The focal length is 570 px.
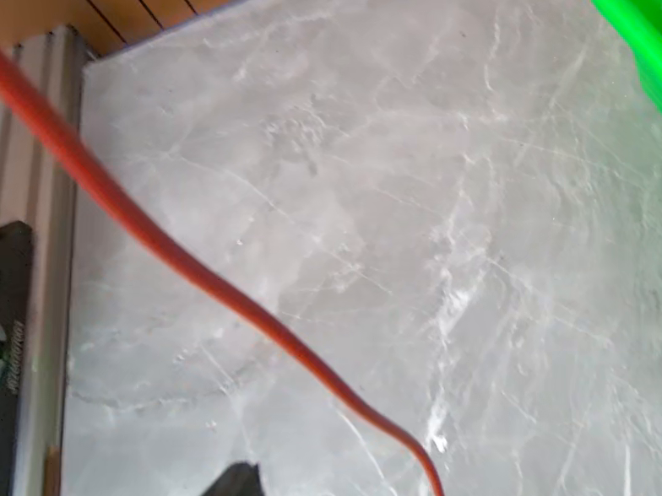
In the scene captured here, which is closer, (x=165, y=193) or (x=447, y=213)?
(x=447, y=213)

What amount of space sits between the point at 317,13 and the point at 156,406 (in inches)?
12.01

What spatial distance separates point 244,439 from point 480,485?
13.2cm

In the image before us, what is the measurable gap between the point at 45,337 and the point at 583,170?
1.167ft

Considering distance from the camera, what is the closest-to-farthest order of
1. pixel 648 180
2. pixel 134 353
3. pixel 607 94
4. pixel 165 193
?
pixel 648 180 < pixel 607 94 < pixel 134 353 < pixel 165 193

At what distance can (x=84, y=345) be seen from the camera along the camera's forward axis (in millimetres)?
420

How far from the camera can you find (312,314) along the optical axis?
14.27 inches

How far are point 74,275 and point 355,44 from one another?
24.8 cm

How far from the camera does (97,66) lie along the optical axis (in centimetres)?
56.7

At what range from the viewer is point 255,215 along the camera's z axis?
1.362 feet

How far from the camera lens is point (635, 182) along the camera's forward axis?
1.015 feet

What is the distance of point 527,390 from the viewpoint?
0.289 m

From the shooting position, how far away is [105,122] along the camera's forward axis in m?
0.522

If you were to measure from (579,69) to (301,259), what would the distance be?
22.5cm

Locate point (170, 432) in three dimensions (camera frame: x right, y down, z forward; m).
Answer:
(-0.080, 0.092, 0.366)

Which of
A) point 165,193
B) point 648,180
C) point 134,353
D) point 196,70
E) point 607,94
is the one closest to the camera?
point 648,180

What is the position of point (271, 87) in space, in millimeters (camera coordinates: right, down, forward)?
(-43, -121, 472)

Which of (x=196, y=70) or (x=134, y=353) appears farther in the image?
(x=196, y=70)

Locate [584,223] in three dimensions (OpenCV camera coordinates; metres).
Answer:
(0.149, -0.013, 0.313)

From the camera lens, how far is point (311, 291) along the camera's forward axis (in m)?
0.370

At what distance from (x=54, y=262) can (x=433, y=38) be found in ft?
1.005

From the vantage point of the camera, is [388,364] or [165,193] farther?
[165,193]

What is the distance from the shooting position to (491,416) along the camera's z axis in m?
0.292
